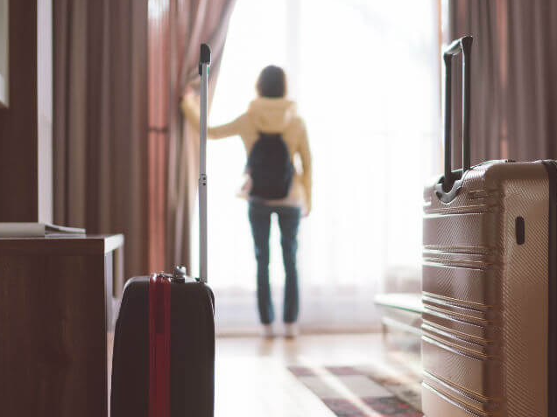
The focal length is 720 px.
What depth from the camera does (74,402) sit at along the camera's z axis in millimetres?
1340

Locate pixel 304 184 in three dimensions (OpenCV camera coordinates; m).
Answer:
(0.14, -0.14, 4.00)

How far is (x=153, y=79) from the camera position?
13.4 feet

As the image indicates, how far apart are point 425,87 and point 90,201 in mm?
2084

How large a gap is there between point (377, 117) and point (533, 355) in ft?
10.5

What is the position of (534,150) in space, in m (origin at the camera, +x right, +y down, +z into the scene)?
(1.54, -0.35, 4.32)

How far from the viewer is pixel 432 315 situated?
59.4 inches

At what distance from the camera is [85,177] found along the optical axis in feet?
12.9

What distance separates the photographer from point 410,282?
355 cm

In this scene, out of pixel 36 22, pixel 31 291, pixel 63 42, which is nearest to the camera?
pixel 31 291

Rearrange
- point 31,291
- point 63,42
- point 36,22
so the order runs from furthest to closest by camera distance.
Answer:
point 63,42 > point 36,22 > point 31,291

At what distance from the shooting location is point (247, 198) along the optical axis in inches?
151

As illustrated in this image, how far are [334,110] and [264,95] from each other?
566mm

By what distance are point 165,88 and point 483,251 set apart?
3089 mm

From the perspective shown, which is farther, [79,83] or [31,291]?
[79,83]

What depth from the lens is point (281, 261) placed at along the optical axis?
4.09 m

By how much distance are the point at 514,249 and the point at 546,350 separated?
19cm

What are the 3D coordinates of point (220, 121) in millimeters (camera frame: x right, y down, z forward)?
(-338, -508, 4186)

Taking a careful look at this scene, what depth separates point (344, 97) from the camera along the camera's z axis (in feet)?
14.1

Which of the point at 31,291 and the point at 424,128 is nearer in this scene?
the point at 31,291

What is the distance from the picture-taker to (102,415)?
1347 millimetres

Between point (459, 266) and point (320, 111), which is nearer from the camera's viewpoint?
point (459, 266)

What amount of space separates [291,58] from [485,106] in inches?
47.2
